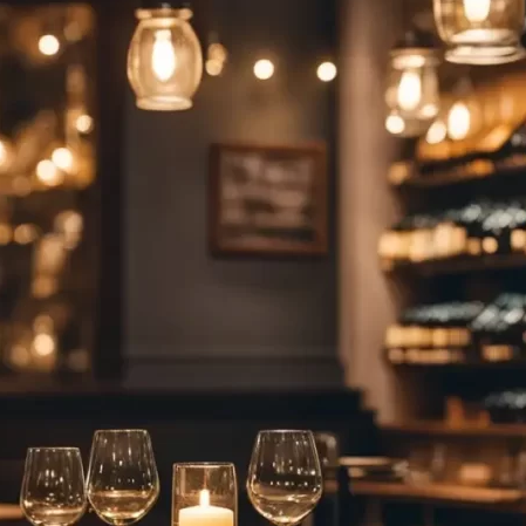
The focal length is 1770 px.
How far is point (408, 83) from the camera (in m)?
5.320
